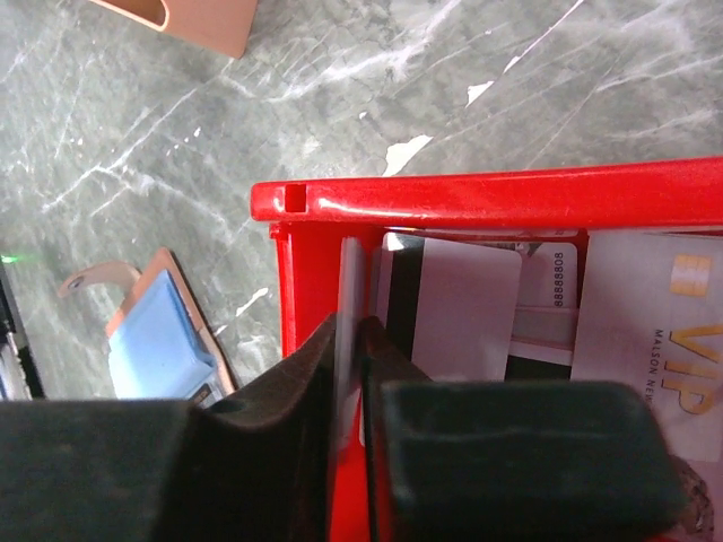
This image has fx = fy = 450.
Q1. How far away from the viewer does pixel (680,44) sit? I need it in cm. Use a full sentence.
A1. Pixel (680,44) lies at roughly 12.6 centimeters from the camera.

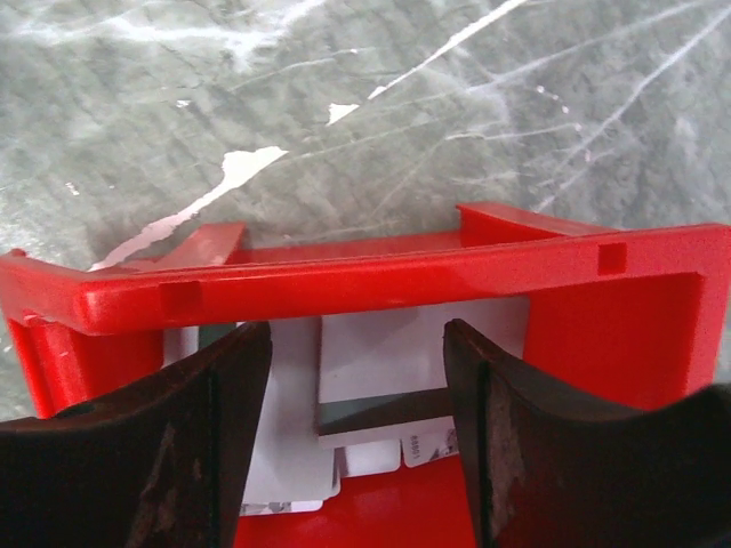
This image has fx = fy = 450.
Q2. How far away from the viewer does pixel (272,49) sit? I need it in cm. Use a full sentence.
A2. Pixel (272,49) lies at roughly 14.4 centimeters from the camera.

